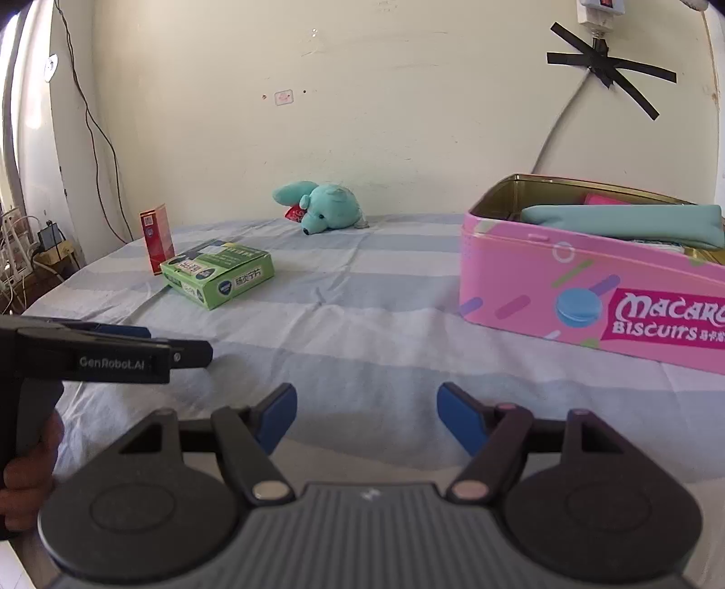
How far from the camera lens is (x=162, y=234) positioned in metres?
0.380

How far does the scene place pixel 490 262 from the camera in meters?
0.192

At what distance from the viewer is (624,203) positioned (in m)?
0.328

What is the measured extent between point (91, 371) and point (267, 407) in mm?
98

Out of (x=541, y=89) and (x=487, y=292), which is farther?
(x=541, y=89)

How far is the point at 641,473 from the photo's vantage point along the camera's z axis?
49 mm

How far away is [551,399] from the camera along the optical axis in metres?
0.153

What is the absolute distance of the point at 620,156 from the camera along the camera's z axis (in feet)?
1.202

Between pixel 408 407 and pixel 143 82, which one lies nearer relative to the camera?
pixel 408 407

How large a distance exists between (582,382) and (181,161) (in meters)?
0.751

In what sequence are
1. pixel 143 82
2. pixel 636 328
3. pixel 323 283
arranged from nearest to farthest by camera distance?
pixel 636 328 → pixel 323 283 → pixel 143 82

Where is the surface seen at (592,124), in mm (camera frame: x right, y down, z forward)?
(325, -275, 359)

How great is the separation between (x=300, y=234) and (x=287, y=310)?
22.2 cm

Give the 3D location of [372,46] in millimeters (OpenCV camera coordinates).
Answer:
(2, -398, 390)

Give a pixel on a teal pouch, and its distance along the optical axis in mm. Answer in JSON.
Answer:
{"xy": [625, 224], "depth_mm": 214}

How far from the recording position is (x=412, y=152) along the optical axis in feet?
1.541

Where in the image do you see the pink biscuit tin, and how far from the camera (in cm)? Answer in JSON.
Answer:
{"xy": [589, 281], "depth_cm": 16.2}

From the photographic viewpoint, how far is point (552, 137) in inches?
15.45

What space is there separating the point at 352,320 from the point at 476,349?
90mm
